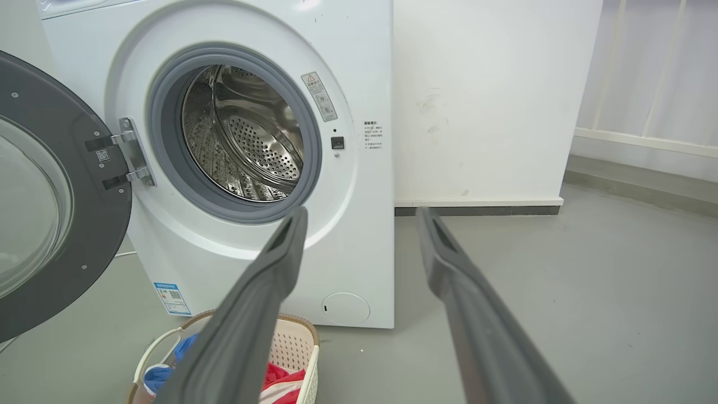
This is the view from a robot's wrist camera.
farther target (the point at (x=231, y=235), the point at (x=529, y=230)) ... the point at (x=529, y=230)
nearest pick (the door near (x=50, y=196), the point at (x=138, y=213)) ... the door near (x=50, y=196)
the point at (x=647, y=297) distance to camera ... 71.0 cm
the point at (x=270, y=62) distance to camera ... 45.5 cm
